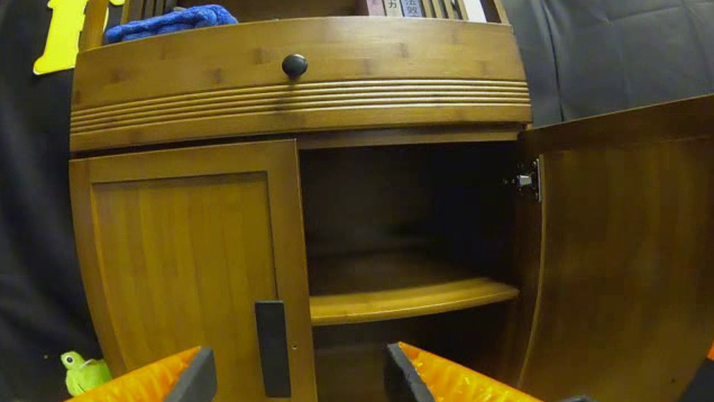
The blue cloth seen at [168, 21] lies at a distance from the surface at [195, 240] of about 33.4 cm.
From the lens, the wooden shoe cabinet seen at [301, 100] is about 36.6 cm away.
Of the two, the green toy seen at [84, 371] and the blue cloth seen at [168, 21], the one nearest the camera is the blue cloth.
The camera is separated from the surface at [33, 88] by 62.8 cm.
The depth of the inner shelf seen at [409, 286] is 48.4 cm.
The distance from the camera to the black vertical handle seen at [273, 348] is 34.7 cm.
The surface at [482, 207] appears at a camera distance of 52.8 cm.
